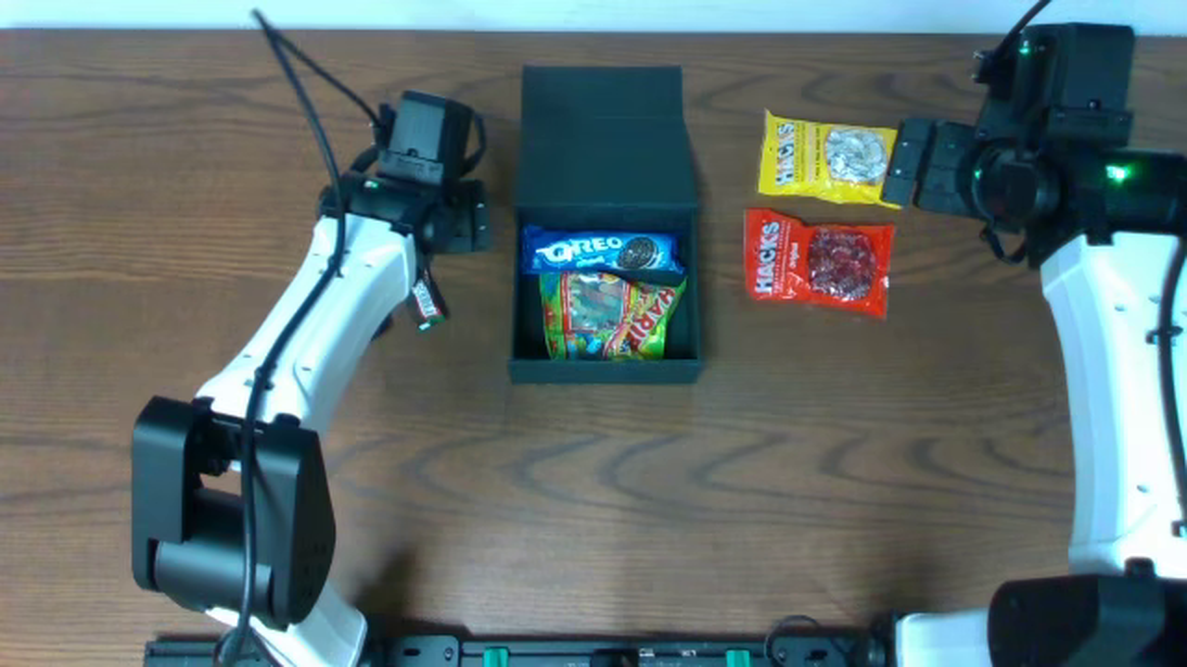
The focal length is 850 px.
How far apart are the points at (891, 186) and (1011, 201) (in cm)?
17.2
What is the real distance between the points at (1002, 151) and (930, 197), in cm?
7.0
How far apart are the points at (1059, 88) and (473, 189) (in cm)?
49.1
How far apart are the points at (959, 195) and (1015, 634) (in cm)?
32.2
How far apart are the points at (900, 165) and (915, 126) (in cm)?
3.1
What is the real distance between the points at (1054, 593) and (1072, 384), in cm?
11.4
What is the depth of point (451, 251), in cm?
78.0
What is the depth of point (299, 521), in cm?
44.1
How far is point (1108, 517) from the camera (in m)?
0.418
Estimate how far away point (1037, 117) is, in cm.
52.7
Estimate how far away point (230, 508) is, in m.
0.471
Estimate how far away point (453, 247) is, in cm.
78.0
